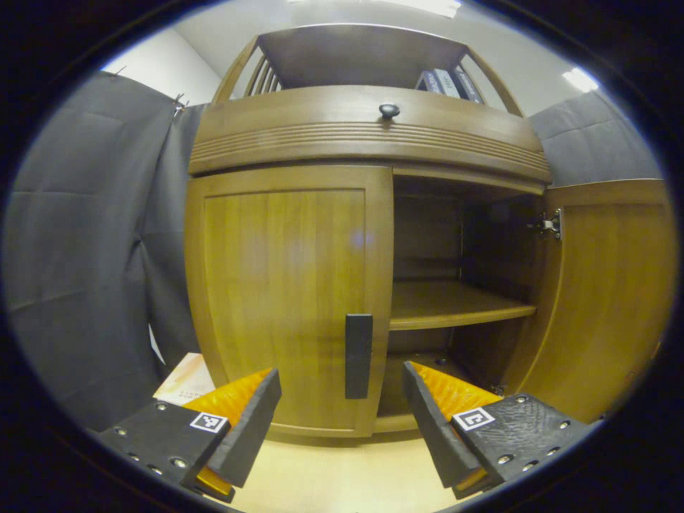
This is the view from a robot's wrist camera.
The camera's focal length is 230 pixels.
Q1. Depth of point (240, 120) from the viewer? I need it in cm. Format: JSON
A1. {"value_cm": 25.3}

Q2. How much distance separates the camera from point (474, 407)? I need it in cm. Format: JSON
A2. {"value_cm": 7.1}

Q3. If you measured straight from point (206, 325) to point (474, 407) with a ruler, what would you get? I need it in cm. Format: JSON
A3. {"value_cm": 34.1}

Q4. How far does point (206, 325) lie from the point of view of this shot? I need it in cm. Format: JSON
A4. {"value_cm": 28.3}

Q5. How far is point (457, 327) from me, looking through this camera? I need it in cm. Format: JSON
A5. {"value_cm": 61.1}

